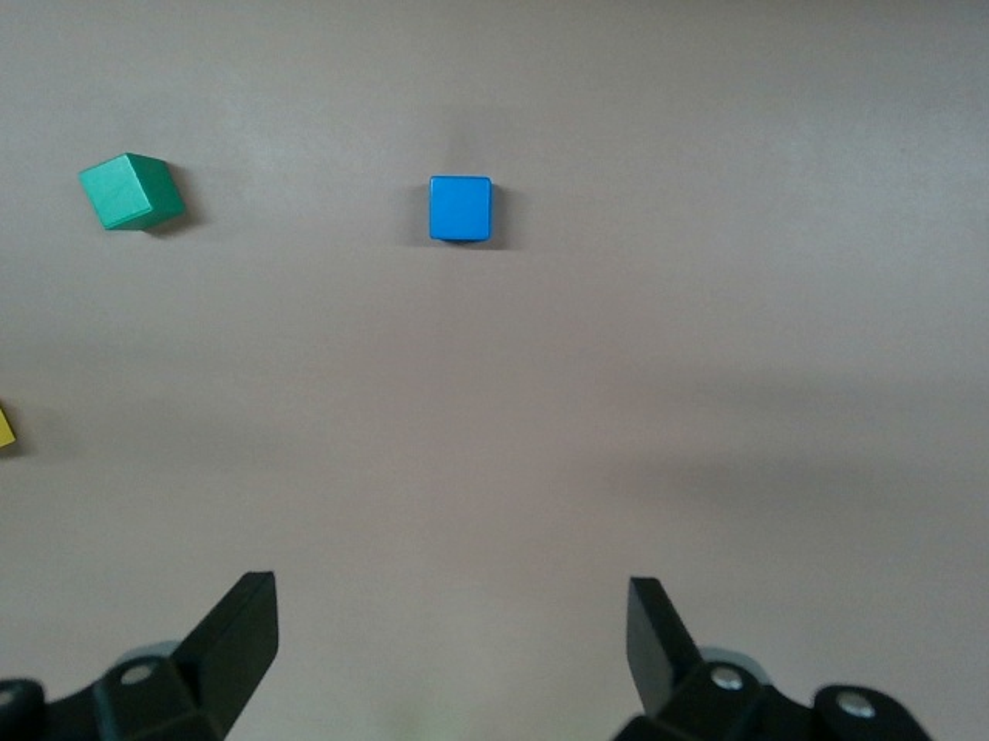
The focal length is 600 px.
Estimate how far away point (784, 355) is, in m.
0.546
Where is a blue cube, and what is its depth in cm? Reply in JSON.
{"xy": [458, 196], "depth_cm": 47.6}
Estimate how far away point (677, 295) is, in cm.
53.9
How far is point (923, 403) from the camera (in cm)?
54.9
